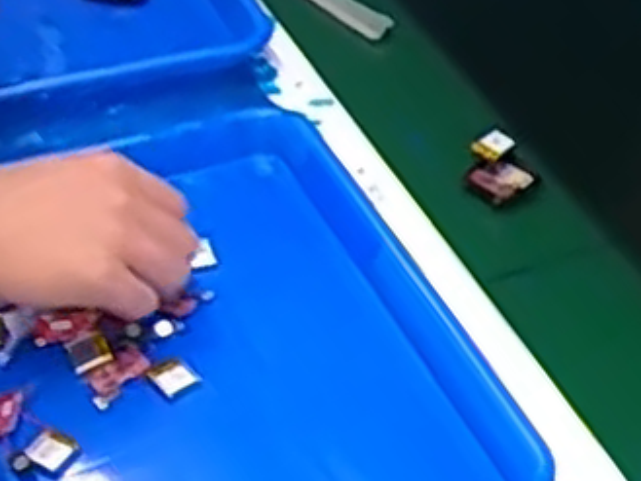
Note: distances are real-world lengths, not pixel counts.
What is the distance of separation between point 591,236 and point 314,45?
252mm

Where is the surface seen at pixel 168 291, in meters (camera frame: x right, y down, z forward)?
(-0.075, 0.026, 0.636)

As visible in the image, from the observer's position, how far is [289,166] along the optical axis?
73.8 cm

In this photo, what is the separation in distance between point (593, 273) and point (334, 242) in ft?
0.485

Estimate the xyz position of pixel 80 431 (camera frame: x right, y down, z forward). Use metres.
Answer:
(-0.114, 0.092, 0.613)

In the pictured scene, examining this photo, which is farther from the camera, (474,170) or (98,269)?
(474,170)

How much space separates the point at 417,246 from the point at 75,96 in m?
0.231

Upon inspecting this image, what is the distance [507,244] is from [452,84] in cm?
13.7

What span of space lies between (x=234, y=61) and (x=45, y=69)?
0.114 meters

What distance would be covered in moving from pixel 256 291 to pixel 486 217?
14.6 centimetres

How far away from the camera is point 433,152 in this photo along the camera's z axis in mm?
776

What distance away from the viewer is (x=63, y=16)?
2.952ft

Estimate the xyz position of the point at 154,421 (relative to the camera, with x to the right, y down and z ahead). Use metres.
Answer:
(-0.081, 0.090, 0.626)

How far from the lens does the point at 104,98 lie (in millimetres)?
801

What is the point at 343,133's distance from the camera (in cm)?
79.2

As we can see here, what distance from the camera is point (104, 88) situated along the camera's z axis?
79.8 cm

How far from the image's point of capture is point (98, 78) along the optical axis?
31.31 inches

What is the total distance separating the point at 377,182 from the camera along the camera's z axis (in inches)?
29.78

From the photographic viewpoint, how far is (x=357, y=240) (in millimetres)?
695

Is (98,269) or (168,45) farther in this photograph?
(168,45)
